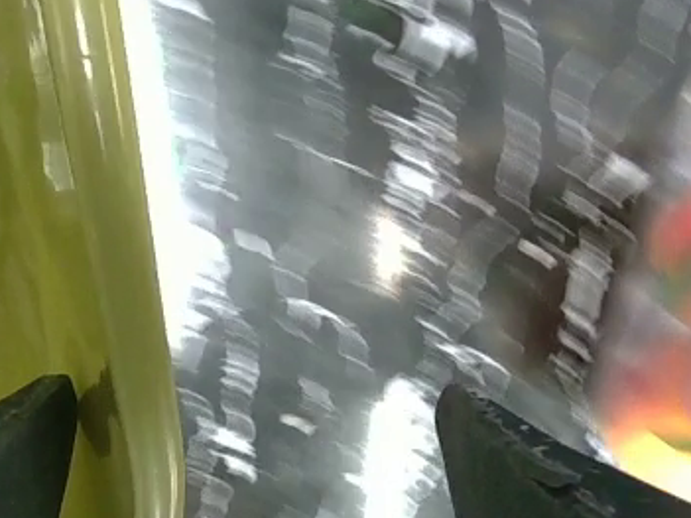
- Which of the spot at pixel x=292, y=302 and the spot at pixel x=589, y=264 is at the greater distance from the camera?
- The spot at pixel x=589, y=264
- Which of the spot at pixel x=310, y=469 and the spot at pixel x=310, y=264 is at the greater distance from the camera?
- The spot at pixel x=310, y=469
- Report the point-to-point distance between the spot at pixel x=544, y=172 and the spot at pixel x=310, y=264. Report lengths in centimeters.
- 11.6 centimetres
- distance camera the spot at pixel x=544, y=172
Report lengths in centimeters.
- 35.1 centimetres
